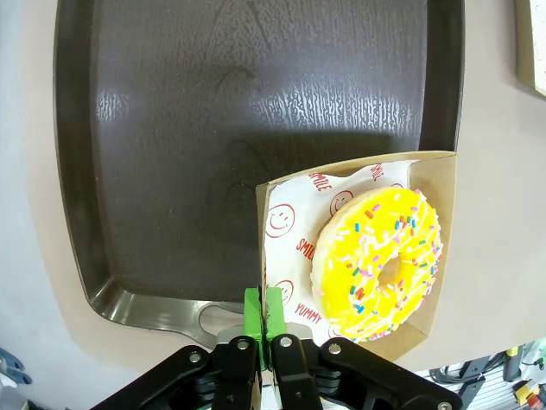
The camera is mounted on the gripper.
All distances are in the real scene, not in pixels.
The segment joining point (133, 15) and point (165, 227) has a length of 16.5 centimetres.
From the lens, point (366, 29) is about 18.9 centimetres away.
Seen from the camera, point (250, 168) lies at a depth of 22.1 centimetres.
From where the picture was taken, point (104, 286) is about 24.9 centimetres away.
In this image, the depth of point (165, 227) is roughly 23.7 centimetres.
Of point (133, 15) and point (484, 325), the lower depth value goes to point (133, 15).
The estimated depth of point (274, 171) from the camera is 22.2 centimetres.
